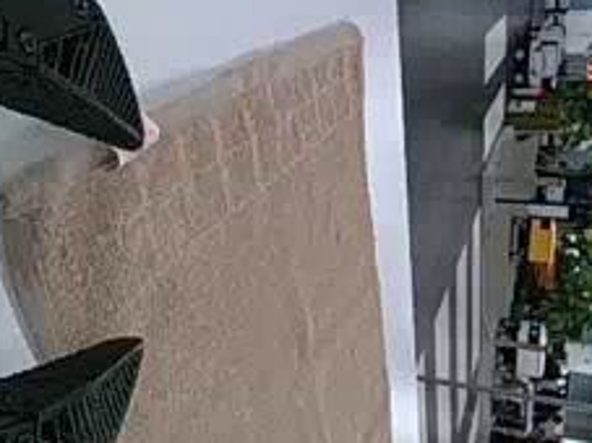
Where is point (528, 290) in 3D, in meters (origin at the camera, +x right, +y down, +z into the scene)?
(4.443, 1.321, 10.387)

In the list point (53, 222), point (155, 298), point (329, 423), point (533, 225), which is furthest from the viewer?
point (533, 225)

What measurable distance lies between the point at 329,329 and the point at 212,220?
0.618 feet

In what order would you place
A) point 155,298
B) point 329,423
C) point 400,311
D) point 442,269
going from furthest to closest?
1. point 442,269
2. point 400,311
3. point 329,423
4. point 155,298

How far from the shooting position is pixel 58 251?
22.4cm

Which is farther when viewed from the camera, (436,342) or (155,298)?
(436,342)

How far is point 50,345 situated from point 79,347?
0.036ft

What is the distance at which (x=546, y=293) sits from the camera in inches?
406.38

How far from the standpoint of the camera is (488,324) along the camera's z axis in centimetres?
783.0

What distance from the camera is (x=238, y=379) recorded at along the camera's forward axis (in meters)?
0.345

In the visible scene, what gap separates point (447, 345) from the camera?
5292mm

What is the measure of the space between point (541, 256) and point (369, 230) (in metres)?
9.489

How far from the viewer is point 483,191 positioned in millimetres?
6618

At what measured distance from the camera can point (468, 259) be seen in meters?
5.970

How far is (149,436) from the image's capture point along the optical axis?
0.916 feet

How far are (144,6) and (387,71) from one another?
13.26 inches

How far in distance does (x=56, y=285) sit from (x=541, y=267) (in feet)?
36.720

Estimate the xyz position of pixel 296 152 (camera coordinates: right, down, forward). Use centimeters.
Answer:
(0.1, -4.6, 38.6)

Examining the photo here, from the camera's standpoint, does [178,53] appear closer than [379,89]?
Yes

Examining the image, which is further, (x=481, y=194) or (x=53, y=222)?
(x=481, y=194)

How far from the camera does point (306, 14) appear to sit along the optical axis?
0.389 meters

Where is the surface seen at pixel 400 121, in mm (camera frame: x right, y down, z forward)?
(112, -106, 596)

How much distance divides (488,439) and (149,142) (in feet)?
31.539
